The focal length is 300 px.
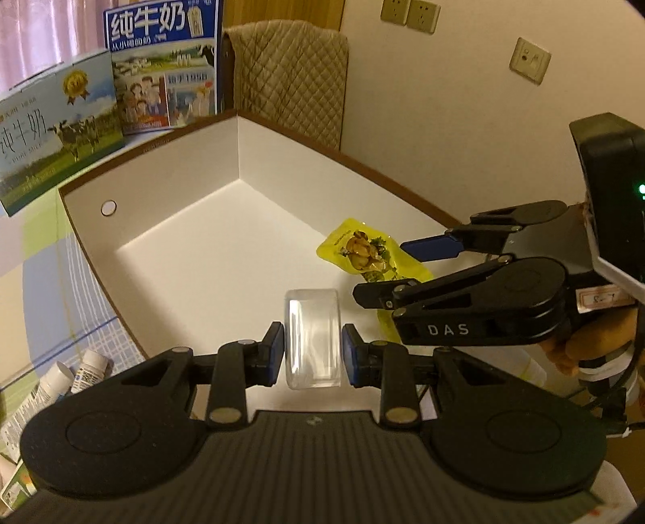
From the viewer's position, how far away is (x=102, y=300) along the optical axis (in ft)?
0.887

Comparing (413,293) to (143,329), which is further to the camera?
(143,329)

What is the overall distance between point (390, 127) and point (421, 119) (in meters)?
0.111

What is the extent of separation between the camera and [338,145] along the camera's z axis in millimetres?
962

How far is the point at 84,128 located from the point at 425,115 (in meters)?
0.796

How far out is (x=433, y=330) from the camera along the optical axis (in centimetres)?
13.1

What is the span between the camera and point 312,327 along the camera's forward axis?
0.135 metres

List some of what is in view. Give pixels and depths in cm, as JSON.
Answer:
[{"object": "small case", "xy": [312, 338], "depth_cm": 13.3}, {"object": "tablecloth", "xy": [60, 274], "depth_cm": 27.7}]

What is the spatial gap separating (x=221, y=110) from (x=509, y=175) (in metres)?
0.685

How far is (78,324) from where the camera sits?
246 mm

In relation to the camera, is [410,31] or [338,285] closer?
[338,285]

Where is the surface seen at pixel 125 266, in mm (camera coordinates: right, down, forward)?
(-220, 11, 300)

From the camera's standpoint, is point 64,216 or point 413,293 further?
point 64,216

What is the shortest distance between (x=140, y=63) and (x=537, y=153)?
85.8cm

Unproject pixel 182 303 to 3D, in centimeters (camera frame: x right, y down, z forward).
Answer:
(-13.6, 4.8, 28.4)

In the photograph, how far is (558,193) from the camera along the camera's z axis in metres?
0.536

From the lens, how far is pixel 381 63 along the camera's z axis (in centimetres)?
71.5

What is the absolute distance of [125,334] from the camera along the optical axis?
25.3 cm
